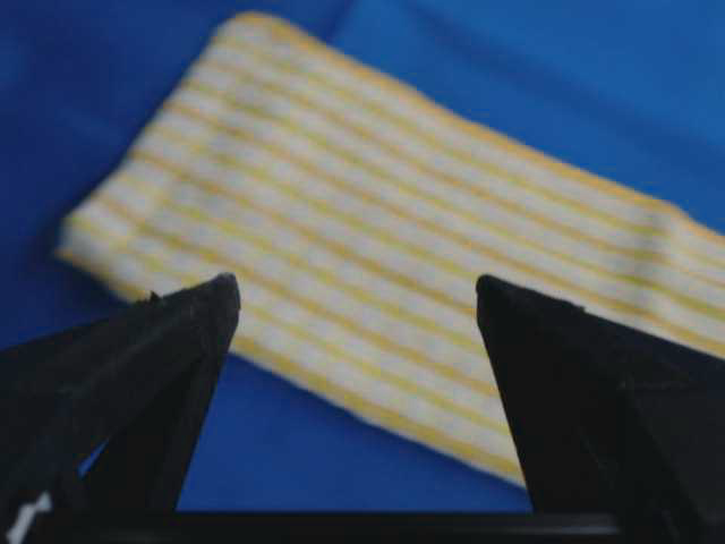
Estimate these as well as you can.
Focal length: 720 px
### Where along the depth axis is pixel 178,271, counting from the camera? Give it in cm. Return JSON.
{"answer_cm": 26.2}

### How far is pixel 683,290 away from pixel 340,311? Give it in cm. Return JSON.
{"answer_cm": 13.9}

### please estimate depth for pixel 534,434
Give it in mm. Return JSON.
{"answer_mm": 134}

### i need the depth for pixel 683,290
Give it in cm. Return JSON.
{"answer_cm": 28.8}

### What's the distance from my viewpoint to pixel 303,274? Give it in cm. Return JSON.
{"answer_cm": 27.0}

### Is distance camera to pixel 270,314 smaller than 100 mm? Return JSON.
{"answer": false}

